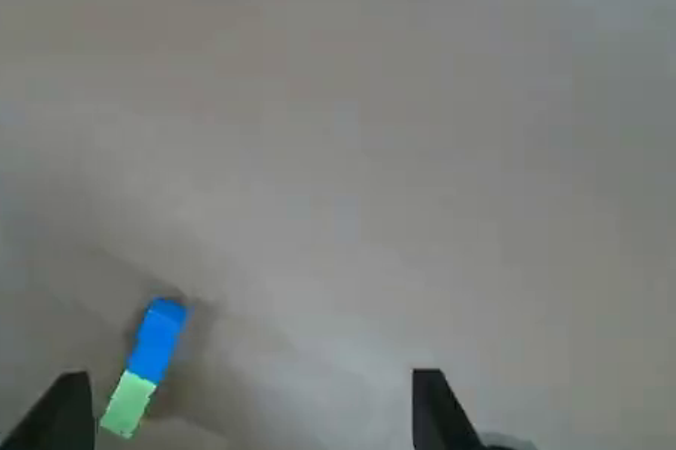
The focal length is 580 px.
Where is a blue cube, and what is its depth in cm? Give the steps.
Pixel: (164, 334)
Edge pixels: (142, 376), (170, 300)
Span in pixels = sqrt((170 - 142)^2 + (376 - 300)^2) = 81 px
Physical span ≈ 4.2 cm
Depth = focal length * physical span / span in pixels = 580 * 4.2 / 81 = 30.1 cm
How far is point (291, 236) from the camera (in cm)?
31.6
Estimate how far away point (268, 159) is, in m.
0.308
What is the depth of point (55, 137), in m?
0.305
